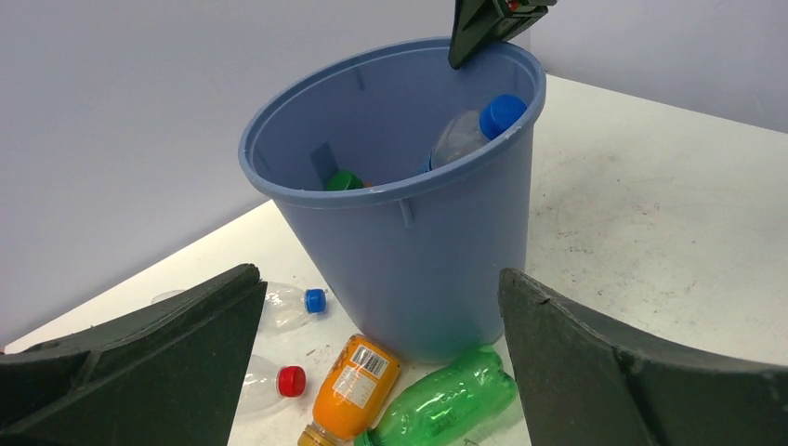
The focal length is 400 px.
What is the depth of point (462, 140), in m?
0.36
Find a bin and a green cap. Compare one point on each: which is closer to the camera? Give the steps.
Bin: pixel (412, 241), depth: about 28.4 cm
Green cap: pixel (343, 180), depth: about 45.4 cm
Comparison: 28.4 < 45.4
Answer: bin
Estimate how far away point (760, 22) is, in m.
0.57
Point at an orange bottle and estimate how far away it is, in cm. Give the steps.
Pixel: (357, 386)
Opposite edges: (321, 386), (377, 415)
Apparent span = sqrt((377 - 321)^2 + (415 - 386)^2) = 63 px
Actual span: about 6.0 cm
Distance = focal length * actual span / apparent span = 400 * 6.0 / 63 = 38.1 cm
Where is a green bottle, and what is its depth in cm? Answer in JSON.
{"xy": [466, 392], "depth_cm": 37.1}
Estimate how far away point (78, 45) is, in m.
0.51
